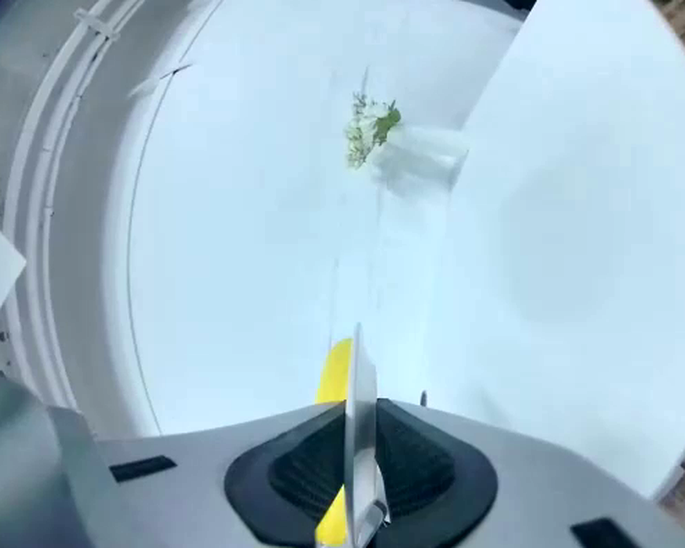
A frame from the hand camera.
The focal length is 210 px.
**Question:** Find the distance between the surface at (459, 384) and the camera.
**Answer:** 33.1 cm.

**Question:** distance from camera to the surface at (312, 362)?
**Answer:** 73.1 cm.

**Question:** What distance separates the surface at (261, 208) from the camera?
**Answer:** 73.6 cm.

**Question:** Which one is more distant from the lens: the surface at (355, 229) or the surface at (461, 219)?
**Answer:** The surface at (355, 229).

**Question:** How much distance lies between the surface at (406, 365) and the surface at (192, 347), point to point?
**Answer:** 93.4 cm.

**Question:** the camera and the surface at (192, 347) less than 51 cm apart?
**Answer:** No.

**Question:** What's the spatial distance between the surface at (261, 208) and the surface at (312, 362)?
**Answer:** 59.2 cm.

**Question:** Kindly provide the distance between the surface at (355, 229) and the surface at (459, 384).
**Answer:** 53.1 cm.

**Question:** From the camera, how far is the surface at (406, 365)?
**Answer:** 66.7 cm.

